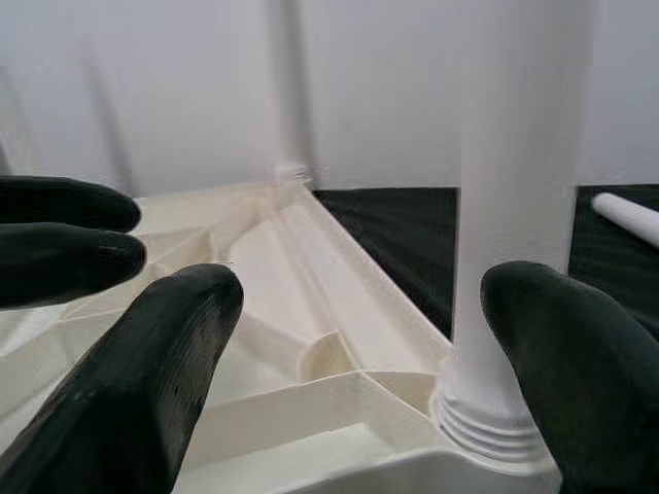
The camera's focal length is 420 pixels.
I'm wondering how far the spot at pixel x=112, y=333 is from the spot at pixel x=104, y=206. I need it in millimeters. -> about 132 millimeters
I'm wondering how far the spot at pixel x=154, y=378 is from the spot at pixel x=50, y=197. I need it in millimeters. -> about 140 millimeters
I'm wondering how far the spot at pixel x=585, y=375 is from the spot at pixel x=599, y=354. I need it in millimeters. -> about 5 millimeters
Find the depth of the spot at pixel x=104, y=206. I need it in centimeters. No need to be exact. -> about 18 centimeters
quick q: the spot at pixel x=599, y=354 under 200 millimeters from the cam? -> yep
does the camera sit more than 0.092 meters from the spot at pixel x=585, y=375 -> nope
